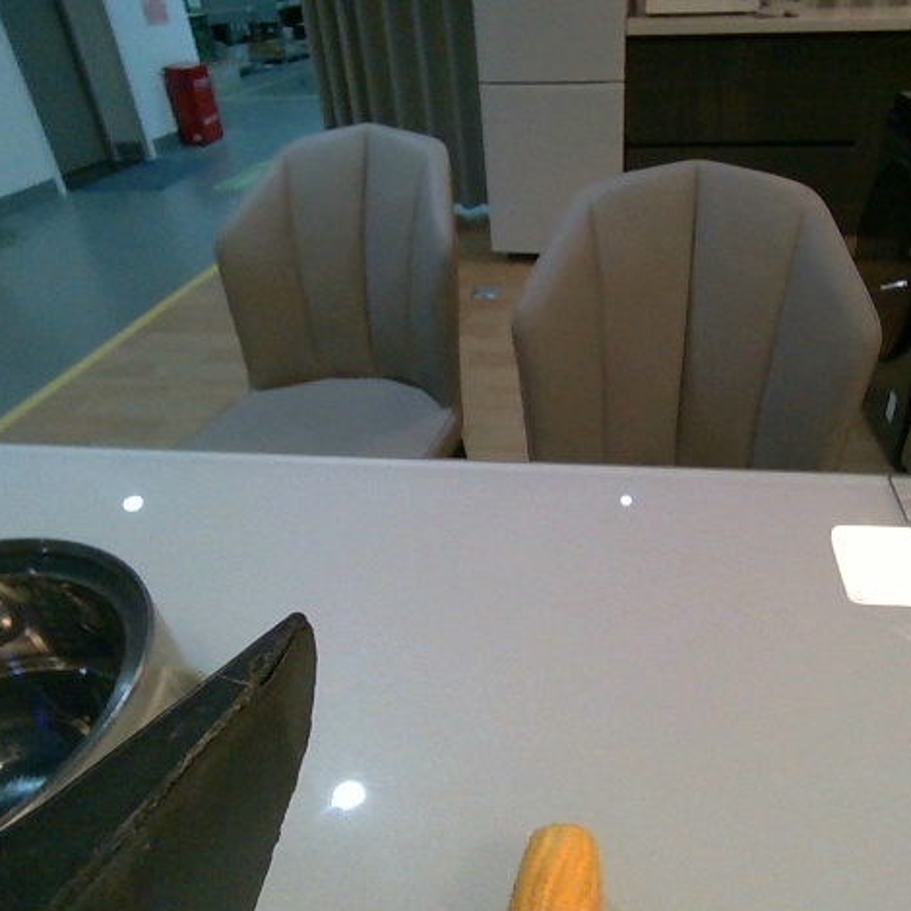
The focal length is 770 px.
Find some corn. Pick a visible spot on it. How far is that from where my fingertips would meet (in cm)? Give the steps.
Where the fingertips would meet: pixel (629, 647), depth ≈ 10.0 cm
Corn: pixel (559, 884), depth ≈ 36.4 cm
Forward = object depth - fingertip depth = 36.4 - 10.0 = 26.4 cm
Right of the fingertips ≈ -1.2 cm
Down from the fingertips ≈ 17.2 cm
Total distance = sqrt(forward^2 + right^2 + down^2) = sqrt(26.4^2 + (-1.2)^2 + 17.2^2) = 31.5 cm
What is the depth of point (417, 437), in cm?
140.7
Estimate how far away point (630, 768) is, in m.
0.49
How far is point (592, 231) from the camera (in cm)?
104.8
